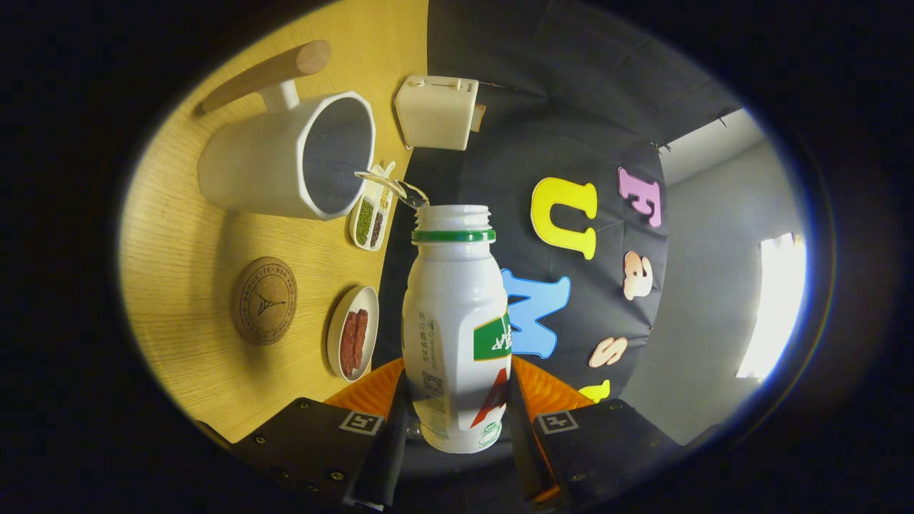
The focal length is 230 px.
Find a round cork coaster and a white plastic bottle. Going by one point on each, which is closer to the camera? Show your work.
Round cork coaster: pixel (265, 293), depth: about 16.3 cm
White plastic bottle: pixel (455, 302), depth: about 9.1 cm
Comparison: 9.1 < 16.3
Closer: white plastic bottle
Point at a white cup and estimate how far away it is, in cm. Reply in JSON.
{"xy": [280, 161], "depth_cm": 6.6}
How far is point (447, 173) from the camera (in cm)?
77.9
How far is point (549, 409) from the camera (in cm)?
7.7
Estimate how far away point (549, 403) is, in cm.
8.2
